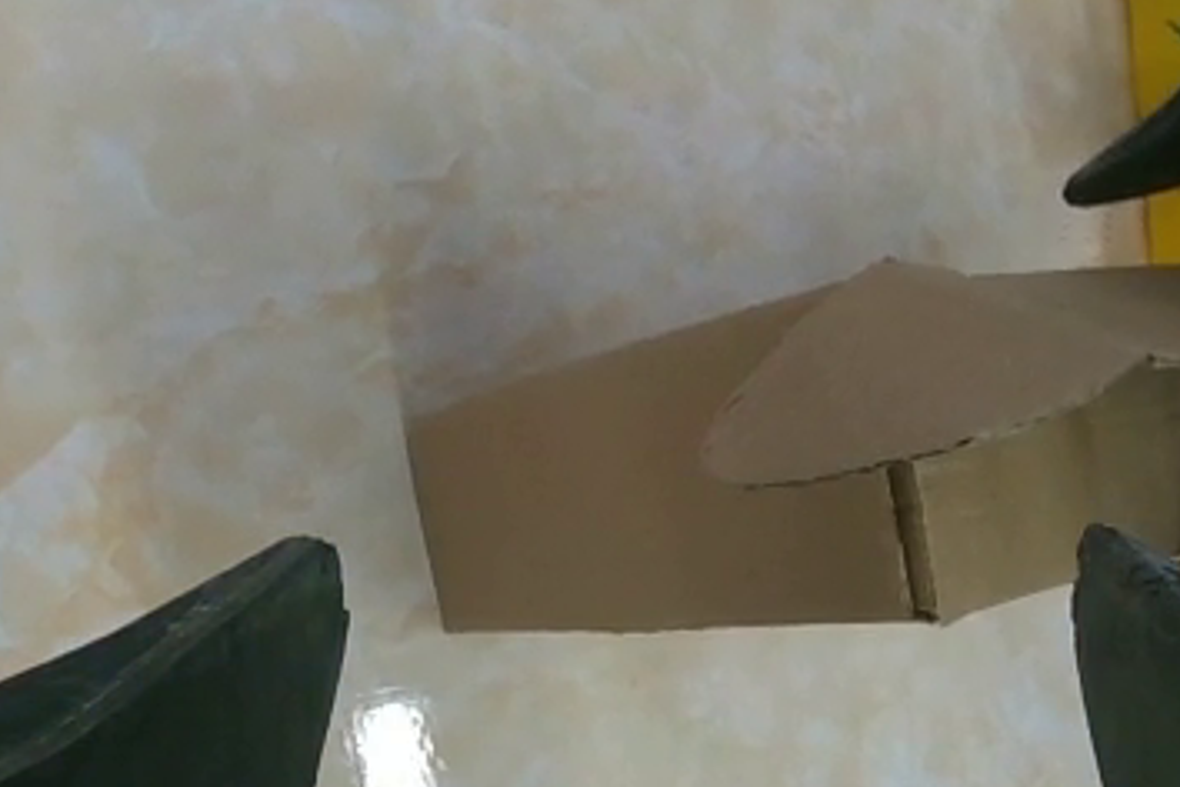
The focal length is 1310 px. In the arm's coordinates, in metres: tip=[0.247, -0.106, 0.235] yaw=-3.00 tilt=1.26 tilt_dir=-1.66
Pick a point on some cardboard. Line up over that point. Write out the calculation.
Cardboard: pixel (895, 445)
Spot straight below the gripper: (181, 700)
Offset right in the image ≈ 0.045 m
Offset up in the image ≈ 0.025 m
Image right, in the arm's axes = (cos(yaw), sin(yaw)) = (cos(-3.00), sin(-3.00)) = (-0.990, -0.141)
Image up, in the arm's axes = (-sin(yaw), cos(yaw)) = (0.141, -0.990)
Move = offset right × image right + offset up × image up = 0.045 × (-0.990, -0.141) + 0.025 × (0.141, -0.990) = (-0.041, -0.031) m
Goal = tip + move = (0.247, -0.106) + (-0.041, -0.031) = (0.206, -0.137) m
Distance to move = √((-0.041)² + (-0.031)²) = 0.051 m
Lined up already (within 0.02 m)? 0.051 ≥ 0.02, so no
